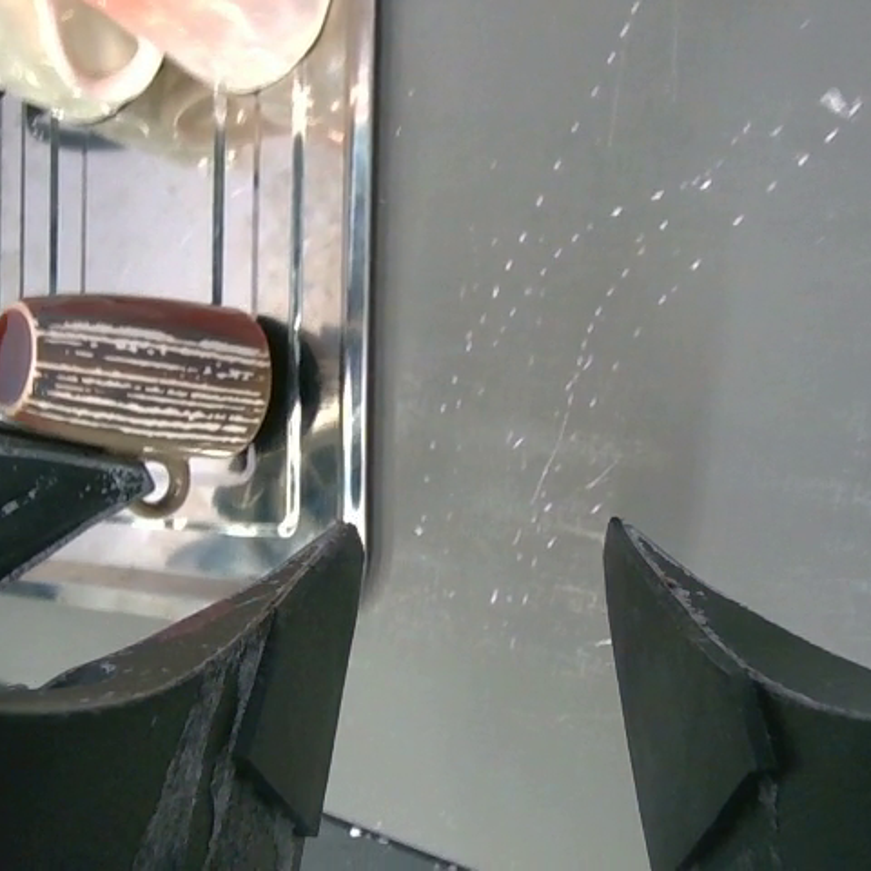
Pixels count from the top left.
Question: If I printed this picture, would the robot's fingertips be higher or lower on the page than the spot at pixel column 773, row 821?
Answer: higher

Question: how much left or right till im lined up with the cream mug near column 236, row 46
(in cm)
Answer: left by 10.4 centimetres

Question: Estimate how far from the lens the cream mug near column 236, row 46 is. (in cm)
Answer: about 29.0 centimetres

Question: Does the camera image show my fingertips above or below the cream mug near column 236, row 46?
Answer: below

